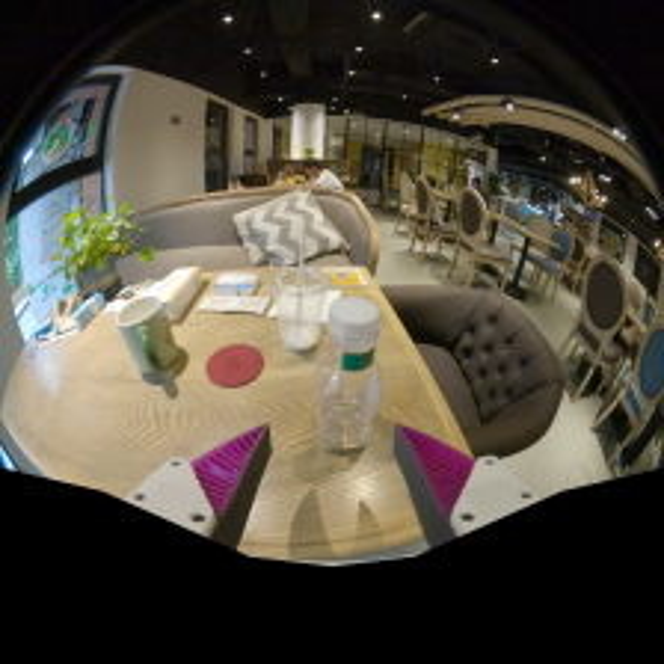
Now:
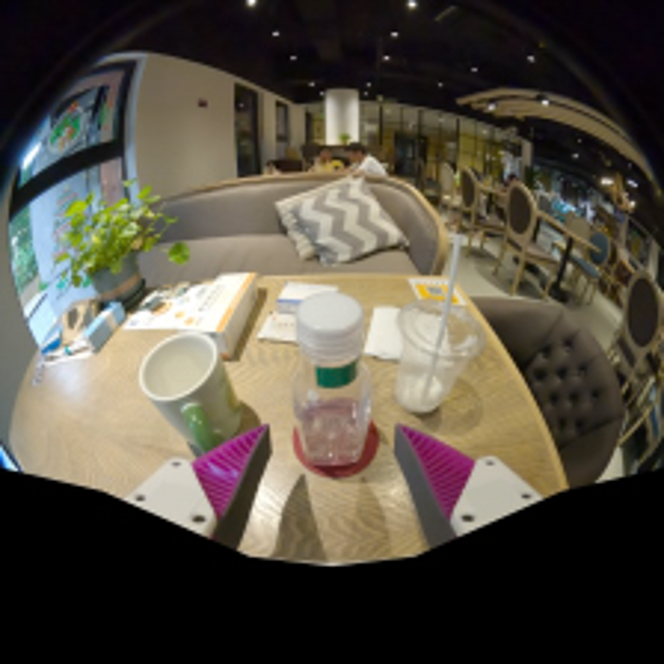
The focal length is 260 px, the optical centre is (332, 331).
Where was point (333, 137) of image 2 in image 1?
[298, 152]
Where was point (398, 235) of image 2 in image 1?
[339, 240]
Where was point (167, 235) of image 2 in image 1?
[139, 243]
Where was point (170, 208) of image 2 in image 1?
[142, 221]
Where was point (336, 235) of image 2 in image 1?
[282, 242]
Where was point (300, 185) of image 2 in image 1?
[256, 199]
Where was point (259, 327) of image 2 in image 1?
[198, 305]
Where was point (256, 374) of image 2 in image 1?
[191, 331]
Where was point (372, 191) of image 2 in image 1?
[318, 202]
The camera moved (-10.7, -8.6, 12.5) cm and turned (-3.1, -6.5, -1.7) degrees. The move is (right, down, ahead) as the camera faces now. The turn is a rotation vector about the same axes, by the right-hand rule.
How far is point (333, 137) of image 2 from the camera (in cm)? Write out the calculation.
Same point in image 1: (298, 152)
Lens distortion: too large to triangulate
Depth ≈ 381.0 cm
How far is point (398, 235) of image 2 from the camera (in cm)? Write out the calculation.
Same point in image 1: (339, 240)
Lens distortion: too large to triangulate
Depth ≈ 109.6 cm
